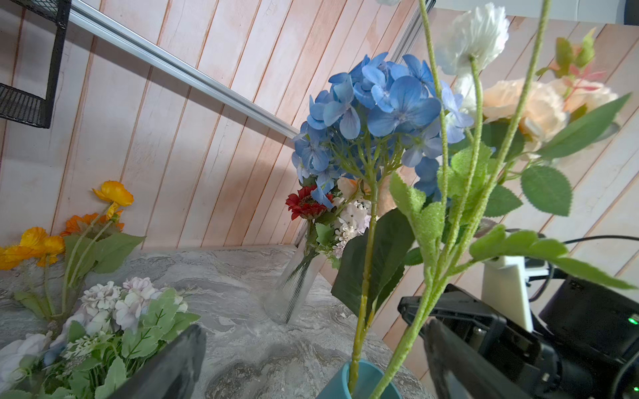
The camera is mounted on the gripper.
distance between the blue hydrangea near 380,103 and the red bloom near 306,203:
26.6 cm.
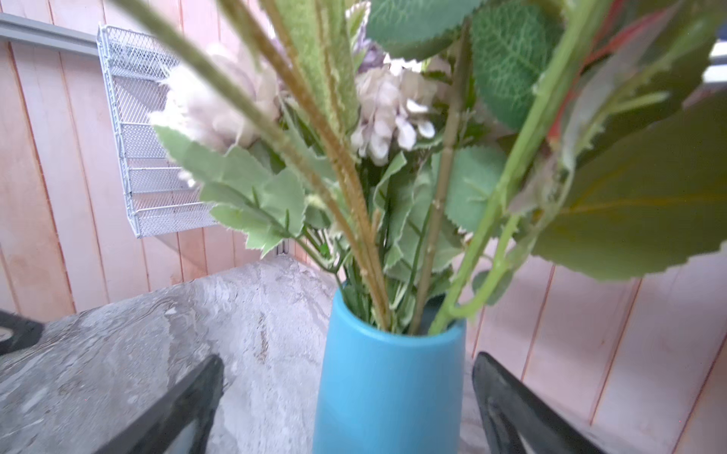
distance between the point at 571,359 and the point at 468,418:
16.1 cm.
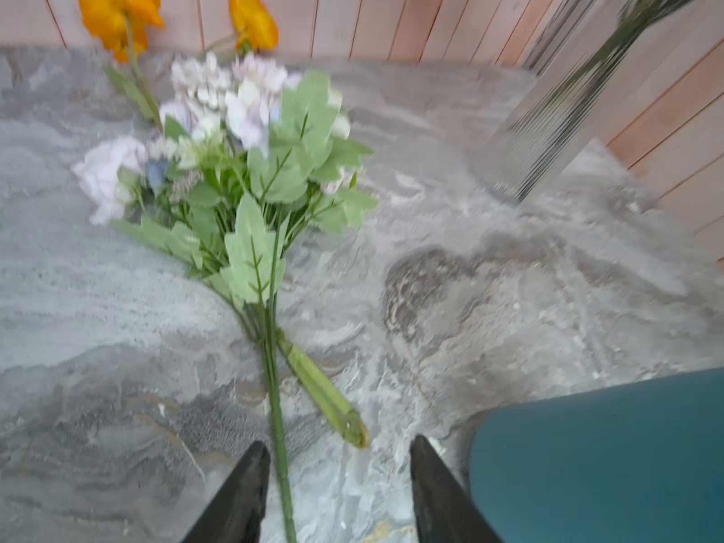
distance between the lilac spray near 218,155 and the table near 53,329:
14.3 cm.
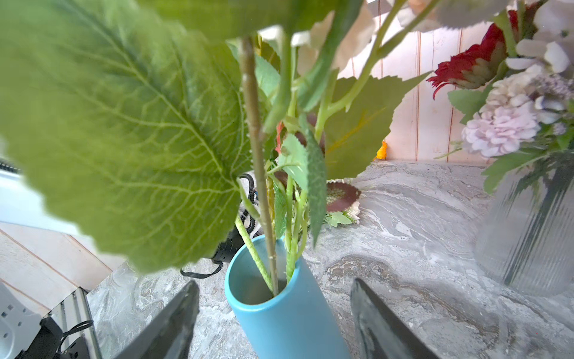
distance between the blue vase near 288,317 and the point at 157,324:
10.9 cm.
